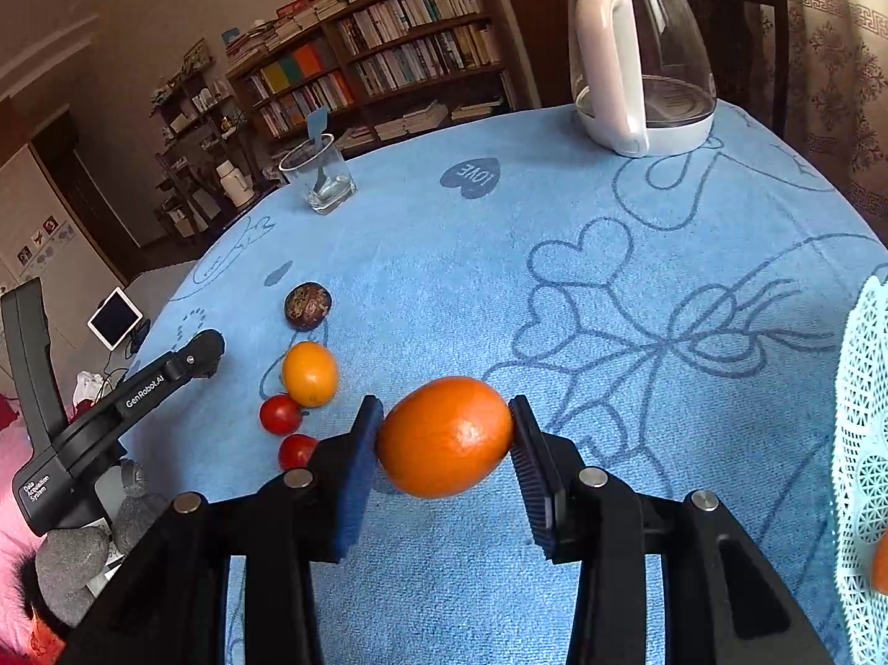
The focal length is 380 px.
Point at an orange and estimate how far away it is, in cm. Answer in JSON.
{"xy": [447, 434], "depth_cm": 9.7}
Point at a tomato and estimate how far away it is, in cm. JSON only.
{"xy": [279, 412], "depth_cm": 21.5}
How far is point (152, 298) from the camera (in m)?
1.453
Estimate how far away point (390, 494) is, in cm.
17.8
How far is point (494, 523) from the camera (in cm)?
15.2
